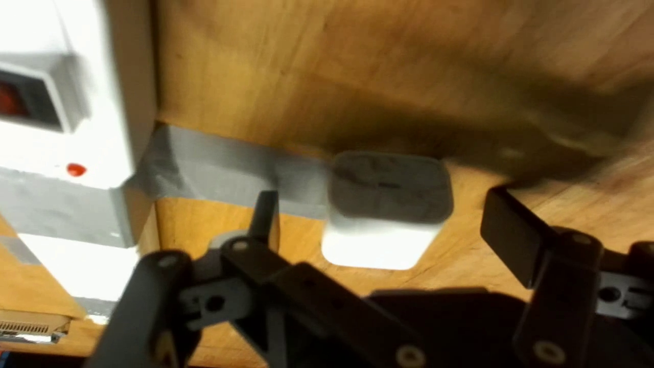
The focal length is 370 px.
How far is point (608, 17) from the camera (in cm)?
9.4
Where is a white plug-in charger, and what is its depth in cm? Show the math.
Pixel: (389, 192)
Opposite edges: (328, 206), (448, 217)
Apparent span = sqrt((448 - 328)**2 + (217 - 206)**2) = 121 px
Actual span ~ 4.0 cm
Distance = focal length * actual span / apparent span = 370 * 4.0 / 121 = 12.2 cm
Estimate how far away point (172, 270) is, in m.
0.10
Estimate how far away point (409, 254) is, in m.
0.14
